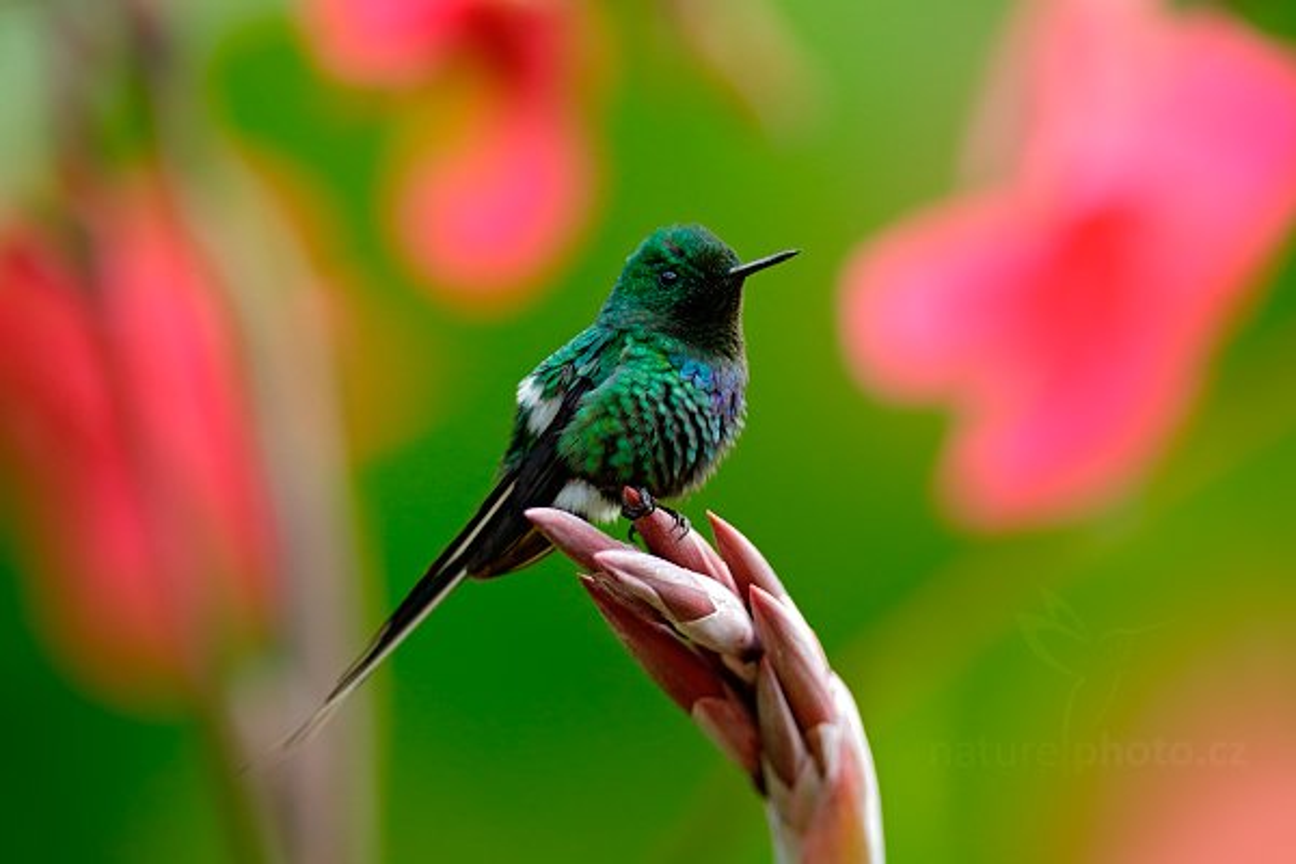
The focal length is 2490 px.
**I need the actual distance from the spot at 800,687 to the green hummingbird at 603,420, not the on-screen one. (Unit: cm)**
5.7

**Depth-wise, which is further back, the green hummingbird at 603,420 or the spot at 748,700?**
green hummingbird at 603,420

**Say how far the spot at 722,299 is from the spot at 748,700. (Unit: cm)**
6.5

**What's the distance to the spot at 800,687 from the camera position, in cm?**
25.1

